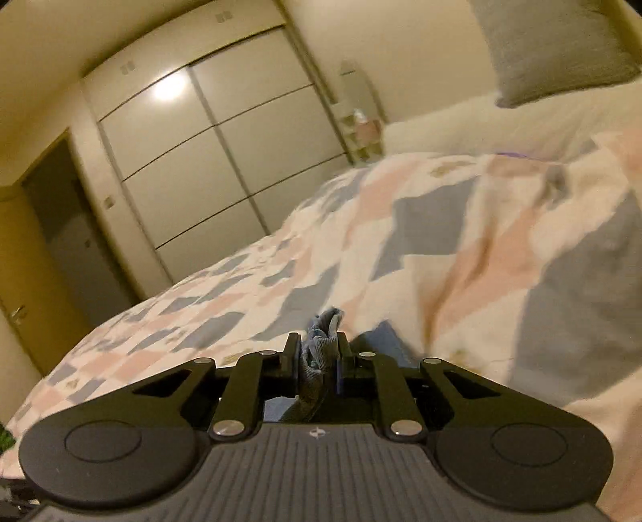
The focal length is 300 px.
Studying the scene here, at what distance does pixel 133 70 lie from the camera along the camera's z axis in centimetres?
161.8

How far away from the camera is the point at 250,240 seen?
2.100 metres

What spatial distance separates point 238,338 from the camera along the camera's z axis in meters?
0.534

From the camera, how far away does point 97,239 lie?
8.141 ft

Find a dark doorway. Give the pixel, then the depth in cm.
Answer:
(68, 249), 239.8 cm

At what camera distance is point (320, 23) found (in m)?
1.408

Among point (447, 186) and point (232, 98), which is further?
point (232, 98)

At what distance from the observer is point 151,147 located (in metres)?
1.821

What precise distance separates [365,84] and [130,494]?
5.751ft

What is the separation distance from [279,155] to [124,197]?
47.69 inches

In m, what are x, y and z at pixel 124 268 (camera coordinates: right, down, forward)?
(-1.505, -0.055, 1.953)

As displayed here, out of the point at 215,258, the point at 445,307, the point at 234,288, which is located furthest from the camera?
the point at 215,258

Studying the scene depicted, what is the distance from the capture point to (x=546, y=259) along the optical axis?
7.61 inches

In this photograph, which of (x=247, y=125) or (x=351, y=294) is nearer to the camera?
(x=351, y=294)

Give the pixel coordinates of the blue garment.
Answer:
[321,341]

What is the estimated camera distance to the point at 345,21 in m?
1.180

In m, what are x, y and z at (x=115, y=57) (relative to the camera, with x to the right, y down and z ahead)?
(-1.695, -1.795, 1.533)

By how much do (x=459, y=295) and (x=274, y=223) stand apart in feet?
6.297

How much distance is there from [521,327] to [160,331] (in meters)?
0.878
